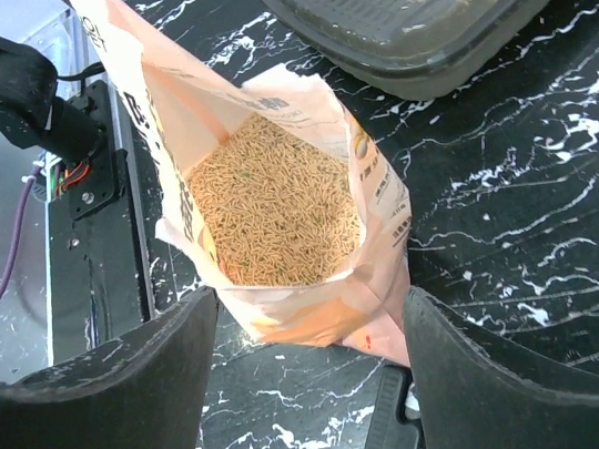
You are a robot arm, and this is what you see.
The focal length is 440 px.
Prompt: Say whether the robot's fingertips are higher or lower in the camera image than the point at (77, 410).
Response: The robot's fingertips are higher in the camera image.

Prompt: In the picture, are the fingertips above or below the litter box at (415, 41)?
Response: In the picture, the fingertips are below the litter box at (415, 41).

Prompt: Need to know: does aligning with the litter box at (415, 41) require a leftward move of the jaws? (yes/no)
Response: No.

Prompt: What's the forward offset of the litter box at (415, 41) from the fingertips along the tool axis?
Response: 9.2 inches or so.

